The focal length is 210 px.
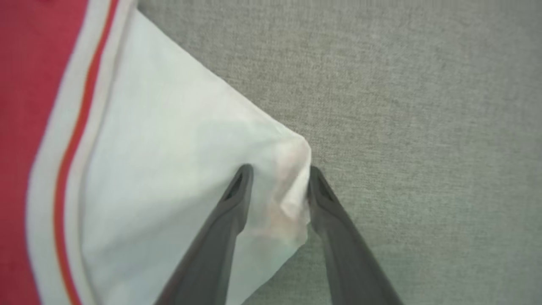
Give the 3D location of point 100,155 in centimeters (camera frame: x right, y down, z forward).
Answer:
(-7.1, 0.2, 8.5)

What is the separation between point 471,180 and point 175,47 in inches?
6.25

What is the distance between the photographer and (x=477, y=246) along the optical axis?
114mm

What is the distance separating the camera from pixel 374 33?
9.2 cm

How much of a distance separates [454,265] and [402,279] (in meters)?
0.03

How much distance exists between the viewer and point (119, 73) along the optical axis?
78 mm

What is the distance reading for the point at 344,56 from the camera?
92mm

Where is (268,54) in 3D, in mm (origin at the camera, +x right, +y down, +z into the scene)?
(-1, -42, 88)

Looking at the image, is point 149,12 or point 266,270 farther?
point 266,270

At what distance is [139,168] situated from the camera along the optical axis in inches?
3.41

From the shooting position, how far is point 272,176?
93mm

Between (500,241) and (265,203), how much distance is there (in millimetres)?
144

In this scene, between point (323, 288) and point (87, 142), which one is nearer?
point (87, 142)

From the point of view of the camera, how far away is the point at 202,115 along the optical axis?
0.09 m

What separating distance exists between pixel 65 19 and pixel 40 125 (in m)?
0.04

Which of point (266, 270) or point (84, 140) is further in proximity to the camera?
point (266, 270)

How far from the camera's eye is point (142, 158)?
86mm

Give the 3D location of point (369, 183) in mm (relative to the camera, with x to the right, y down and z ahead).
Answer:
(48, 15, 100)

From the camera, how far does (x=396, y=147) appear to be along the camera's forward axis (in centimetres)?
9.9

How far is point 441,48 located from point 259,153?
101 millimetres

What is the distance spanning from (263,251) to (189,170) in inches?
2.08
